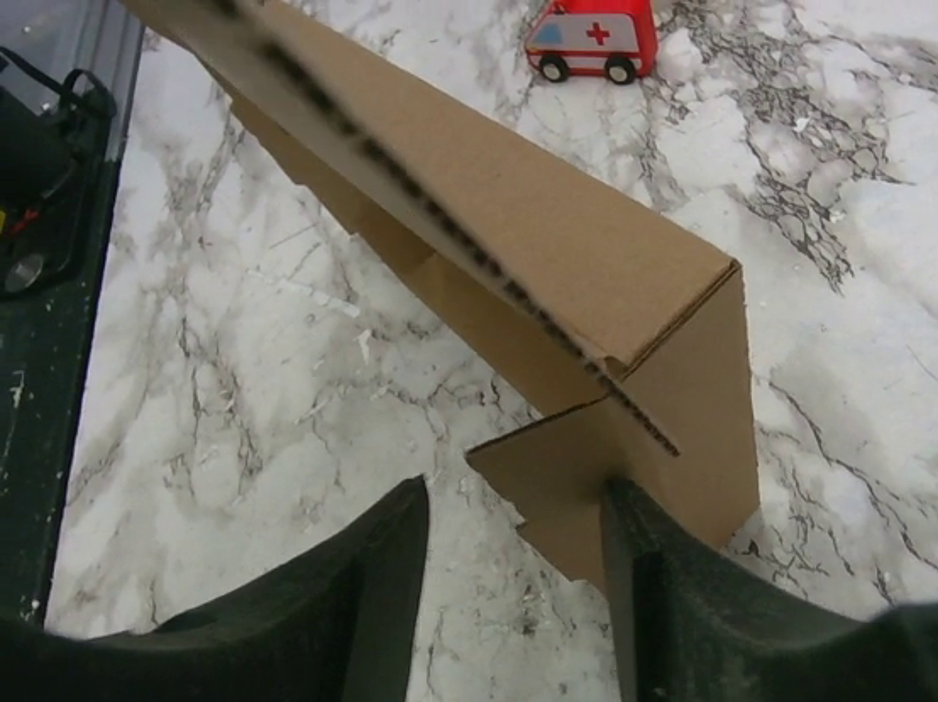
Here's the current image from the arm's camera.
### Gripper needs to go left or right to reach the red toy ambulance?
(1) left
(2) right
2

### What's the depth to the box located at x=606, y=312?
(1) 5 cm
(2) 7 cm
(3) 12 cm
(4) 3 cm
3

### Quick check: fingertips to the red toy ambulance, along the approach axis, how far?
(1) 27 cm
(2) 6 cm
(3) 3 cm
(4) 13 cm
1

### Can you confirm the box lies to the right of the end effector?
(1) Yes
(2) No
1

